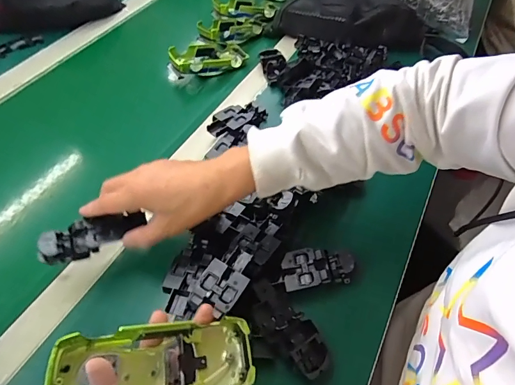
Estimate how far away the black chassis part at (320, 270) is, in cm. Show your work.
Endpoints: (279, 273), (354, 261)
Physical span ≈ 8.3 cm
Apparent span = √((354 - 279)² + (273 - 261)²) = 76 px
Focal length ≈ 370 px
Distance from the camera = focal length · physical span / apparent span = 370 · 8.3 / 76 = 40.4 cm
